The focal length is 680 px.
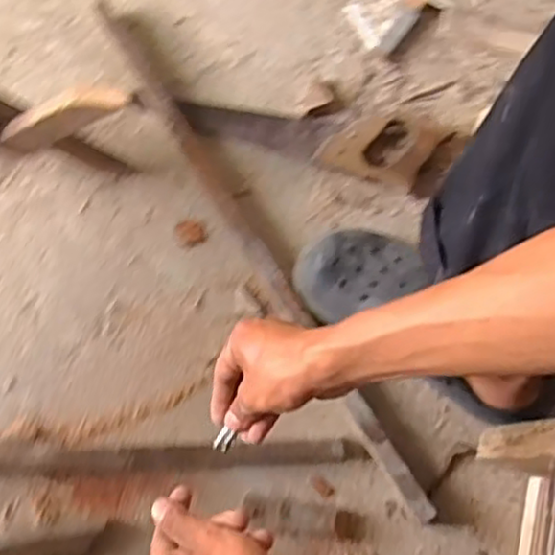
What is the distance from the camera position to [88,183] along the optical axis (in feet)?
2.549

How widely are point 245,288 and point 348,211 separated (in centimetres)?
15.2

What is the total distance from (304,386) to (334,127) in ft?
1.386

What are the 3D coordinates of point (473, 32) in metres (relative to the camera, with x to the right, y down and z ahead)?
(0.243, -0.307, 0.849)

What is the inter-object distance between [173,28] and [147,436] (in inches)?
20.06

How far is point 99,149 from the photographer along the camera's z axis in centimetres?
77.3

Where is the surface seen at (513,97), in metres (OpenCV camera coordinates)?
(0.165, -0.128, 0.489)

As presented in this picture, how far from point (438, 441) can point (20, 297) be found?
470mm

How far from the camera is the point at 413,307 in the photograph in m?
0.420

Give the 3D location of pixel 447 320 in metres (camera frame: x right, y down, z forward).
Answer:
(0.095, 0.023, 0.401)

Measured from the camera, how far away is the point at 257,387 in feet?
1.623

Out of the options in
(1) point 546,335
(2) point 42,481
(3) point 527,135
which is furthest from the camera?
(2) point 42,481

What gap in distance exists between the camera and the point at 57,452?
69.4 cm

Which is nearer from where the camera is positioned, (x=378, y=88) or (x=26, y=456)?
(x=26, y=456)

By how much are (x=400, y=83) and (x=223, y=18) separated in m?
0.240

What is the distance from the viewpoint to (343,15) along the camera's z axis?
867 mm

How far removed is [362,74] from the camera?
0.836 m

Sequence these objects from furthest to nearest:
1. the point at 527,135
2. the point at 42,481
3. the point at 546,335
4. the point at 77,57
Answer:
the point at 77,57, the point at 42,481, the point at 527,135, the point at 546,335

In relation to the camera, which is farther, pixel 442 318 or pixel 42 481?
pixel 42 481

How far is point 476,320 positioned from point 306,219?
417 mm

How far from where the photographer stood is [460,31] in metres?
0.849

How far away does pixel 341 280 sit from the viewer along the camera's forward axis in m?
0.701

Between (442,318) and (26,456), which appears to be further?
(26,456)
